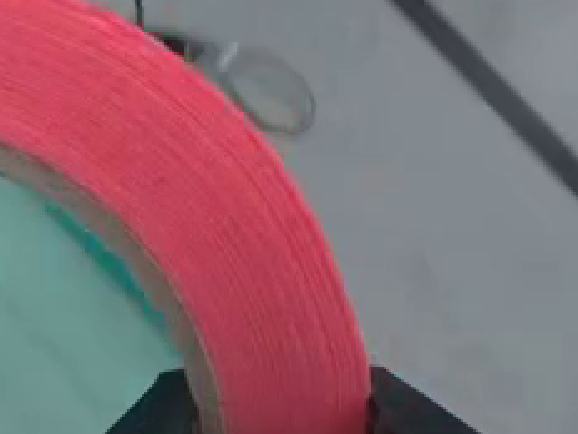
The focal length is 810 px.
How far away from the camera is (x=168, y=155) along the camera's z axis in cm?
9.2

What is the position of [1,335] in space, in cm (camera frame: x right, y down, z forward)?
(-8.9, 3.7, 24.1)

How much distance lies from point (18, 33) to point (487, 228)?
53.02 inches

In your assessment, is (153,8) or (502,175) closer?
(153,8)

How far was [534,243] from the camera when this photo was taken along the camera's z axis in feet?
4.641

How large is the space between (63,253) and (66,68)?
0.177 meters

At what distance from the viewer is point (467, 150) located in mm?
1426

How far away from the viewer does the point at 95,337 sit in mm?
255

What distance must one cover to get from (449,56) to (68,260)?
4.291 ft

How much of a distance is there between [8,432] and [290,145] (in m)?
1.080

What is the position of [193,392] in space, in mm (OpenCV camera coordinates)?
(-11, 20, 92)

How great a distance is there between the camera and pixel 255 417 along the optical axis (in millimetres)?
94

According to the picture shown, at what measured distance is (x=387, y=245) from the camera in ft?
4.271

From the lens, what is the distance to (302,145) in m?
1.306

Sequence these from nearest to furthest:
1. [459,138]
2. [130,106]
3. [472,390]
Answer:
[130,106] → [472,390] → [459,138]

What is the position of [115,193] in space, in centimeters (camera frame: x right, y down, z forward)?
(-2.0, -0.3, 9.1)

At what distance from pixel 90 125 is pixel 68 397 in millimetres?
177

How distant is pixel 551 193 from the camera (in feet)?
4.805

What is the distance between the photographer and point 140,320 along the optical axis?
26.4 cm

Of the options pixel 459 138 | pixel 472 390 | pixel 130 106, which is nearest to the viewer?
pixel 130 106

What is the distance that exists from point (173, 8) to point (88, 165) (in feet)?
4.144

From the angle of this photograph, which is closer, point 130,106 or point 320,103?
point 130,106

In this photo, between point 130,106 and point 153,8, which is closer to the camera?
point 130,106
